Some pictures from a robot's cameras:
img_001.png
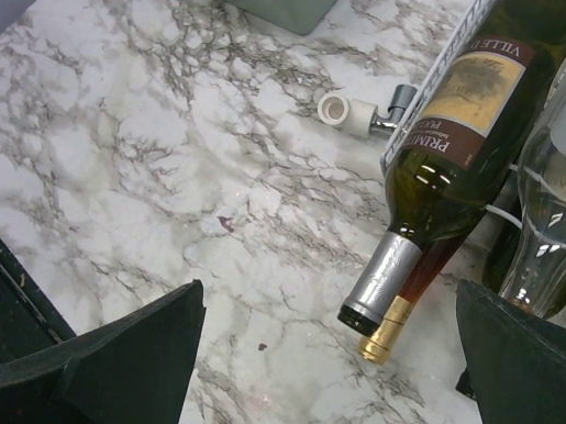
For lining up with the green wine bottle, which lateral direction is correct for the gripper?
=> right
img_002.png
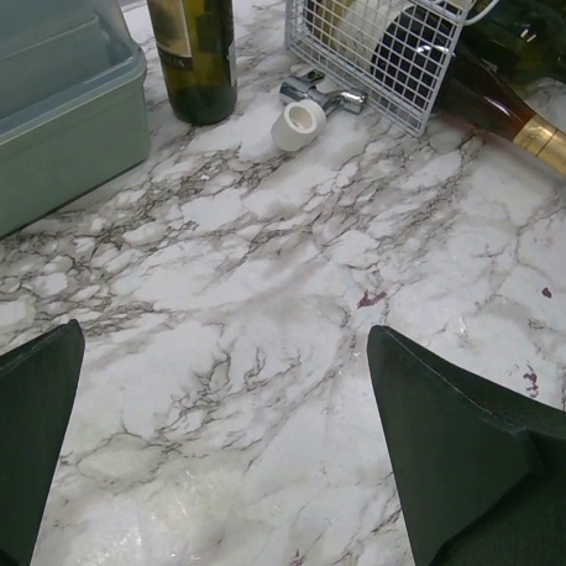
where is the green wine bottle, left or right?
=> left
